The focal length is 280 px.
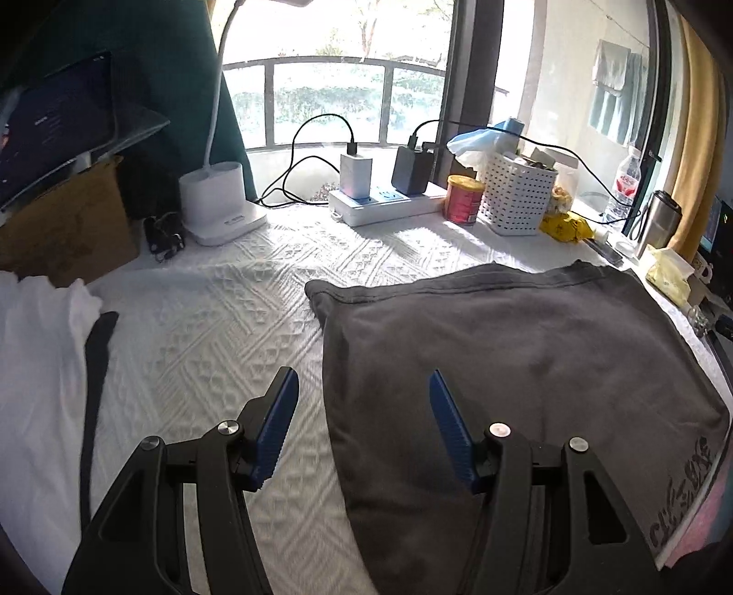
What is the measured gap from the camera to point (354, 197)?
347 millimetres

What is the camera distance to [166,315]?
0.670 ft

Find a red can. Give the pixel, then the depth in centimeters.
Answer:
(464, 199), 35.4 centimeters

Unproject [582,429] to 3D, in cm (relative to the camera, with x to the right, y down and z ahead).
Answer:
(16.8, 9.7, 15.2)

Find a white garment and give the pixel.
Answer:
[37, 366]

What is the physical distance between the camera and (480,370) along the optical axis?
0.606 ft

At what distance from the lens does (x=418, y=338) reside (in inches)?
7.89

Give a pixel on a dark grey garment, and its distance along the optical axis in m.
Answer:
(527, 357), 0.196 m

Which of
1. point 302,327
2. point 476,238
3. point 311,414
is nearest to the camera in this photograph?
point 311,414

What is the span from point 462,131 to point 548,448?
1.641 ft

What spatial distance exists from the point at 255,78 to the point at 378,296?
180.1 centimetres

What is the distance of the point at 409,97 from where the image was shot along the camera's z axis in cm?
150.7

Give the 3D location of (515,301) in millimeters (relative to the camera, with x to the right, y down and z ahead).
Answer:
(146, -1, 244)

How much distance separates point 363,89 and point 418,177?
1.596 metres

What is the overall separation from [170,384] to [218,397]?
4.2 centimetres

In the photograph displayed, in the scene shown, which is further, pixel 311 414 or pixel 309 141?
pixel 309 141

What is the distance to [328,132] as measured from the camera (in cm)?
164.4

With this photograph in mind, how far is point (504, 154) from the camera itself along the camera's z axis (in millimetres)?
322

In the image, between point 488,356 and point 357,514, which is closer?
point 357,514

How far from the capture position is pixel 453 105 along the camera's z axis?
1.283 feet
